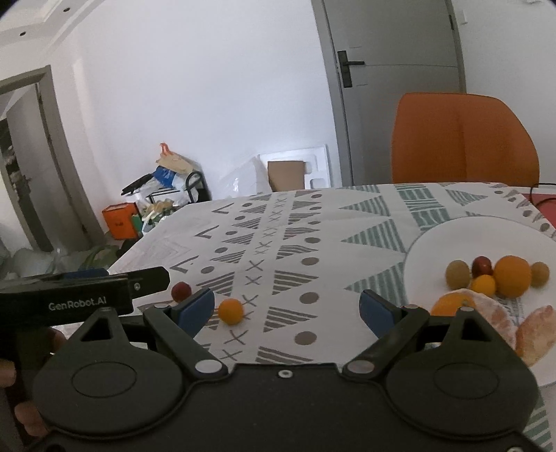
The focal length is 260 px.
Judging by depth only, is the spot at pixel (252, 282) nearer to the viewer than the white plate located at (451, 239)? no
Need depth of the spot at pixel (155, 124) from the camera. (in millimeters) 1748 millimeters
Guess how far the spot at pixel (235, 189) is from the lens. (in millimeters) 1683 millimeters
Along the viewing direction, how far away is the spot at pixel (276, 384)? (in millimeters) 51 millimeters
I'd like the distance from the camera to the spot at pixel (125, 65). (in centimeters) 150.5 centimeters
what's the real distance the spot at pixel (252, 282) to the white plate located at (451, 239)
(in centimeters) 22.3 centimeters
